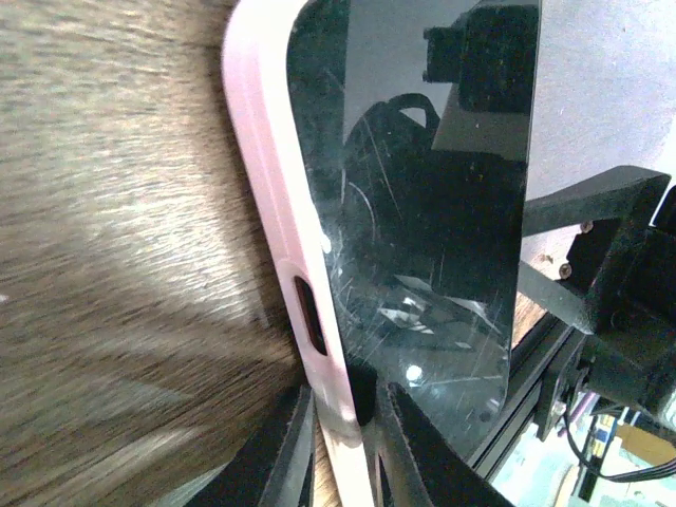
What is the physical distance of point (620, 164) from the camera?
0.313 meters

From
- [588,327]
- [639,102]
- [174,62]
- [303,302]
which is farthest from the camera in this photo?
[639,102]

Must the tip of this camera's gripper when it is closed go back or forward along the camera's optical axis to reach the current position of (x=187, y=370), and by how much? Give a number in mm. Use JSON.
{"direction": "back", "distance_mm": 24}

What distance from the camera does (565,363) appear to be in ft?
0.982

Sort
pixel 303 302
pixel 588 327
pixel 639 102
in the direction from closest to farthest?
pixel 303 302 < pixel 588 327 < pixel 639 102

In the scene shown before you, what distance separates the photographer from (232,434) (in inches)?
3.27

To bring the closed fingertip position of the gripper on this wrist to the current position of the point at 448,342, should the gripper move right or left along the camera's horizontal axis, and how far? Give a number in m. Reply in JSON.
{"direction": "right", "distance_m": 0.027}

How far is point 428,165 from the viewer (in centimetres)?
8.2

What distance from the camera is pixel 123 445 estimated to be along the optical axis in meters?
0.065

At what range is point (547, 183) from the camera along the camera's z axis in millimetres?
193

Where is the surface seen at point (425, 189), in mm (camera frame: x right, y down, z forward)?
(17, -14, 83)

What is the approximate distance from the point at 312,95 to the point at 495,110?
54 millimetres

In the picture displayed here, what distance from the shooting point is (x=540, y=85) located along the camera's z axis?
0.154 meters

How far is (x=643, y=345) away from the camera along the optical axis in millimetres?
151

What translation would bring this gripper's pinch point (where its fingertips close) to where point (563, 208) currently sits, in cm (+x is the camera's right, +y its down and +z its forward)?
(7.4, -5.1, 4.3)

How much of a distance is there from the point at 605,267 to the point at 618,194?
0.094 feet

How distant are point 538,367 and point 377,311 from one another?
243mm

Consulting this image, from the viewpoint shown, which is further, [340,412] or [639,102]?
[639,102]

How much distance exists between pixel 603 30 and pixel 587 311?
0.447 ft

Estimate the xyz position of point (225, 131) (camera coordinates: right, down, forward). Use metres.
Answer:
(-0.018, -0.020, 0.065)

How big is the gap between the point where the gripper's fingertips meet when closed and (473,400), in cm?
5.4

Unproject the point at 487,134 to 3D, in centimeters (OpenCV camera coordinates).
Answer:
(3.3, -2.8, 9.4)

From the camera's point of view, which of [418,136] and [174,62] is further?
[418,136]

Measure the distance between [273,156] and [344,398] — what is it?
0.169 ft

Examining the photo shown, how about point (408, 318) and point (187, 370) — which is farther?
point (408, 318)

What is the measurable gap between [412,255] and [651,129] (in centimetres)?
41.2

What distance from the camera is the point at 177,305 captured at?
66 mm
